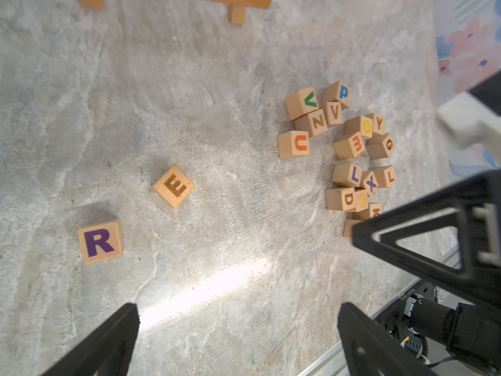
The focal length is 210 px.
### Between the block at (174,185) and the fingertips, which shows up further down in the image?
The fingertips.

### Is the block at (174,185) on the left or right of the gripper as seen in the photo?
Left.

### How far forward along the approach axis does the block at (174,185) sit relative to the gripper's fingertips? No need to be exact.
0.12 m.

